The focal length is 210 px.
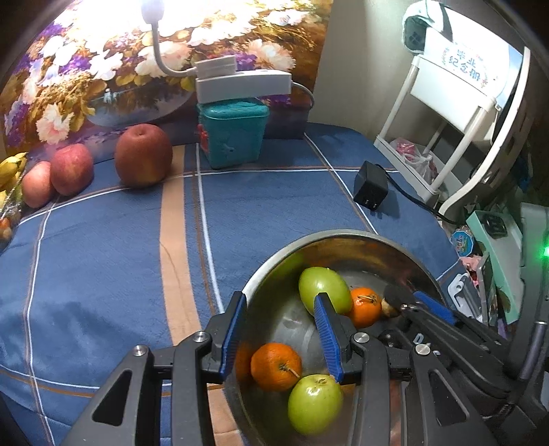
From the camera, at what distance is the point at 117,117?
0.648 feet

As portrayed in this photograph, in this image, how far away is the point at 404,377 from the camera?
0.062 m

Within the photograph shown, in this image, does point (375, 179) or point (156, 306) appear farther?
point (375, 179)

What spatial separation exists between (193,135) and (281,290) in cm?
26.6

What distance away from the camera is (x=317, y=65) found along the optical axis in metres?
0.249

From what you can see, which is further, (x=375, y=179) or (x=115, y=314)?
(x=375, y=179)

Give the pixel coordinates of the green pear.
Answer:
(322, 288)

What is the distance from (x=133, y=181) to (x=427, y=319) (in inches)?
11.95

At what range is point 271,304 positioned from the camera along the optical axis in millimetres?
164

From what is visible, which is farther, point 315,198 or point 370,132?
point 370,132

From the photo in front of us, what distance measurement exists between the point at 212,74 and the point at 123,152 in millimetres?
131

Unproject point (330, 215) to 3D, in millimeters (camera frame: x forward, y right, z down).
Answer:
(250, 64, -32)

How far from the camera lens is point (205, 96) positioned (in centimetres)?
18.7

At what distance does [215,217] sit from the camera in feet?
0.686

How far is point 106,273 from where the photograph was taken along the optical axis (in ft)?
0.484

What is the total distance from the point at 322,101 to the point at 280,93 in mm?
223

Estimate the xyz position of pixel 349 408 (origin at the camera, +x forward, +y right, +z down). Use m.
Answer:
(0.131, 0.061, 0.143)

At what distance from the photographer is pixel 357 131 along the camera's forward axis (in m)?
0.466
